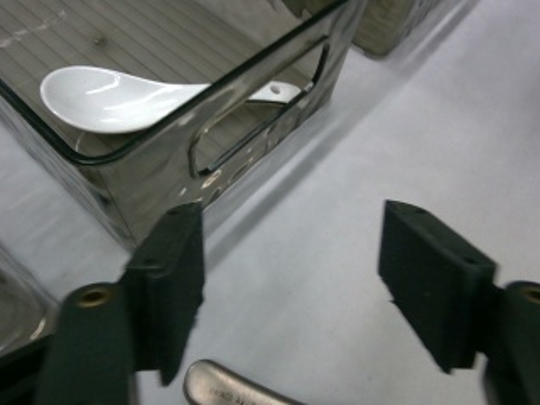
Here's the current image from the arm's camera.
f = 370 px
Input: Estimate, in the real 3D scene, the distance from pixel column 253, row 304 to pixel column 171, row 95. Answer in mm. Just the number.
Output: 116
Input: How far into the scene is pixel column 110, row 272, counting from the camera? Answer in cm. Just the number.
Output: 16.0
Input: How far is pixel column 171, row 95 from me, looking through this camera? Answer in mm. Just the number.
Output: 193
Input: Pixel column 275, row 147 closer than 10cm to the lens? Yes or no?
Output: no
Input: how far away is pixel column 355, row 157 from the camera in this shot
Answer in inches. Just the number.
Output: 8.1
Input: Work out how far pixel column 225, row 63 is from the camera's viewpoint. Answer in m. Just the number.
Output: 0.229
